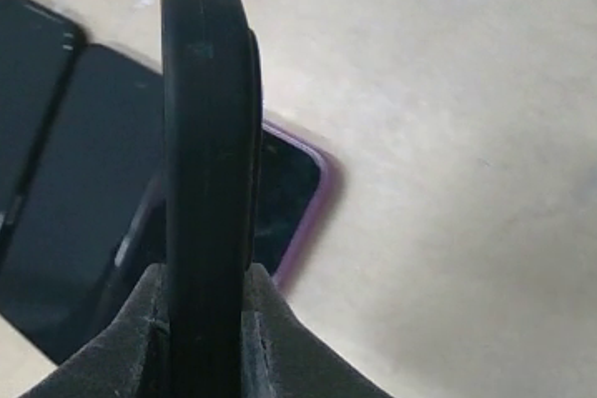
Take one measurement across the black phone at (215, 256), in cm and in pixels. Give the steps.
Actual size: about 1.2 cm
Edges: (166, 257), (249, 256)
Size in pixels = sqrt((249 - 166)^2 + (257 - 256)^2) = 83 px
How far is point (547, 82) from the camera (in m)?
0.25
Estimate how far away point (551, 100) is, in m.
0.25
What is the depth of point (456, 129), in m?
0.26
